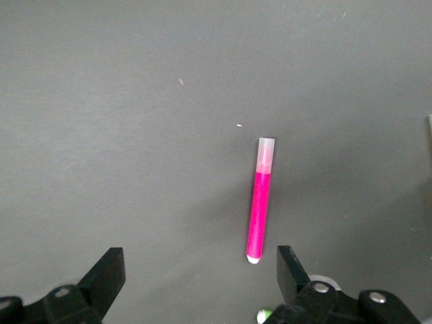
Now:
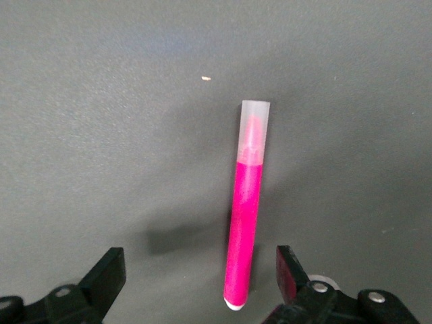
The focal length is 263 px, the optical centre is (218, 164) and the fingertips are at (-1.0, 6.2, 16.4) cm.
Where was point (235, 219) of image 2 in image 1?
[254, 204]
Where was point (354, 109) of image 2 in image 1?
[328, 142]
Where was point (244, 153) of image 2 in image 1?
[260, 167]
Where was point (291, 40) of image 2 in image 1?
[289, 102]
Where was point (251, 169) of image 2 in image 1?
[264, 176]
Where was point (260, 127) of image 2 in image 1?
[269, 152]
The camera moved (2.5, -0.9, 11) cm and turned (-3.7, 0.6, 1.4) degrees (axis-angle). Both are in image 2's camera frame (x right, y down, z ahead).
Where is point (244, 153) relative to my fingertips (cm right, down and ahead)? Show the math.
Same point in image 1: (260, 167)
Lens distortion: small, but the point shifts too little to triangulate reliably
Depth by eye: about 15.4 cm
Right of the camera = (x - centre x) * depth / focal length = (244 - 218) * 15.4 / 263 = 1.5 cm
Down from the camera = (y - centre y) * depth / focal length = (153 - 164) * 15.4 / 263 = -0.6 cm
Offset = (right, down, depth) - fingertips = (1.5, -0.6, 15.4) - (-1.0, 6.2, 16.4) = (2.5, -6.8, -1.0) cm
Between the fingers? no
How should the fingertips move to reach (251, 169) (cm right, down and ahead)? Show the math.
Same point in image 1: (264, 176)
Lens distortion: small
Without the rotation = (264, 176) rotated by (3.7, -0.6, -1.4) degrees = (261, 158)
Disparity in y = 158 - 169 = -11 px
Pixels from centre = 158 - 164 = -6 px
Depth = (focal length * move down - pixels from centre * move ahead) / disparity = (263 * (-0.9) - (-6) * 11) / (-11) = (-236.7 - (-66)) / (-11) = -170.7 / (-11) = 15.5 cm
Right of the camera = (x - centre x) * depth / focal length = (251 - 218) * 15.5 / 263 = 1.9 cm
Down from the camera = (y - centre y) * depth / focal length = (169 - 164) * 15.5 / 263 = 0.3 cm
Offset = (right, down, depth) - fingertips = (1.9, 0.3, 15.5) - (-1.0, 6.2, 16.4) = (2.9, -5.9, -0.9) cm
Between the fingers? no
